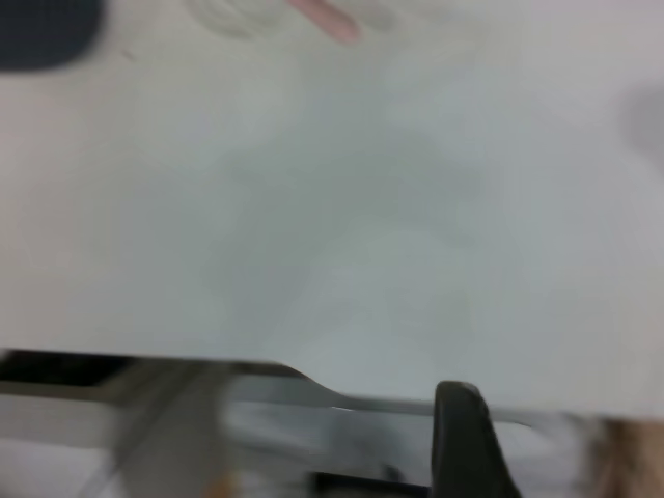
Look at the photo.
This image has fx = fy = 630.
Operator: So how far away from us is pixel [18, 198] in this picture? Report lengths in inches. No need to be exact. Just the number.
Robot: 21
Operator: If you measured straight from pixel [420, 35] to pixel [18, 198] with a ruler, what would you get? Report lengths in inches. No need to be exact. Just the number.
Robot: 15
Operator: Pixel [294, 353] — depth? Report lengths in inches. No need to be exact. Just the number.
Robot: 19
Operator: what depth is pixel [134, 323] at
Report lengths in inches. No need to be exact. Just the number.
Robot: 21
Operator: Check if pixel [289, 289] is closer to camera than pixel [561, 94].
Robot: No.
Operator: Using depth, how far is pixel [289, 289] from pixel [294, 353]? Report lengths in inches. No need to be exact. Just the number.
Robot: 2
